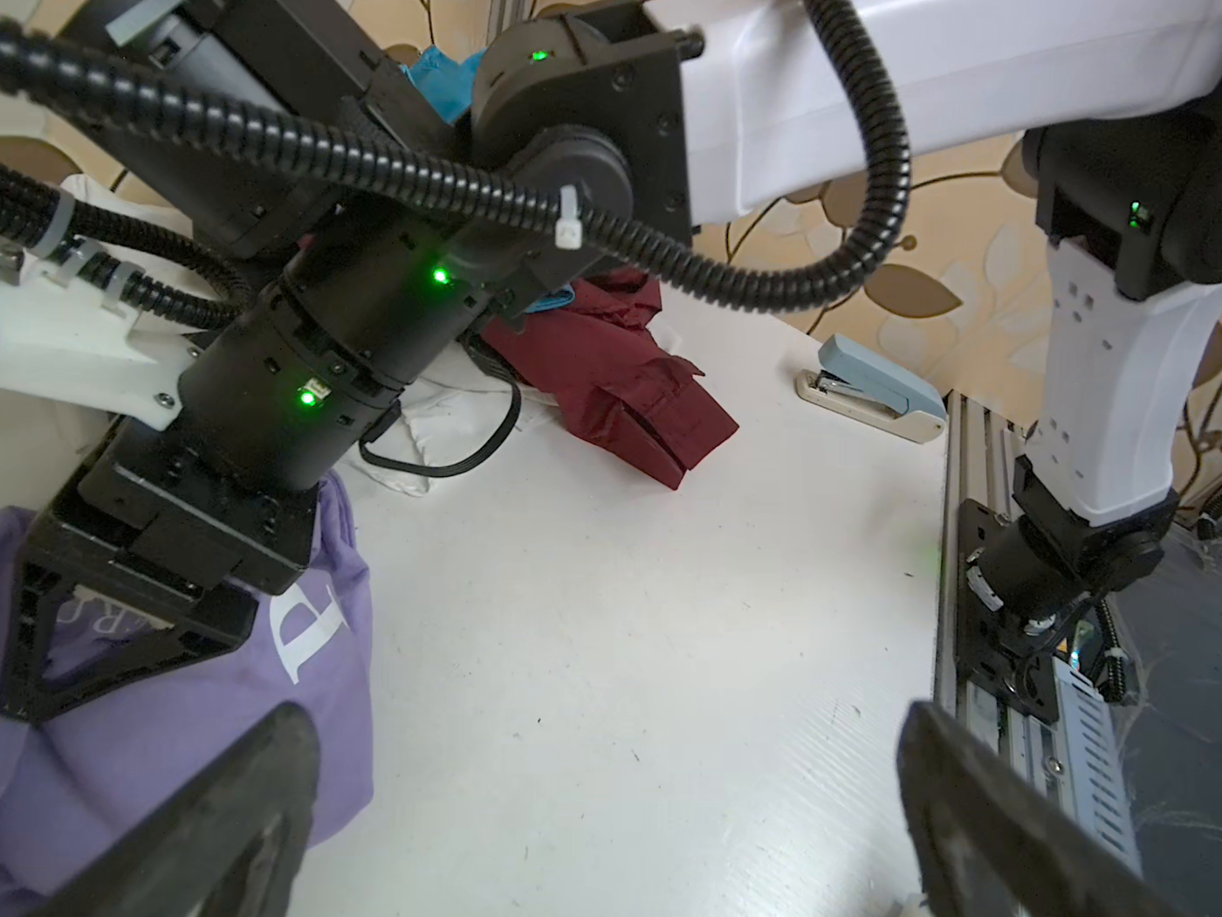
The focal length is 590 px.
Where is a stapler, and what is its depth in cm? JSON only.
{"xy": [860, 386], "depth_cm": 59.8}
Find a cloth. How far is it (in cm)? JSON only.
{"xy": [639, 408], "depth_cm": 45.5}
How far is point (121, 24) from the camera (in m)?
0.134
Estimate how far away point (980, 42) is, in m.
0.179
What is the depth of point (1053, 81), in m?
0.190
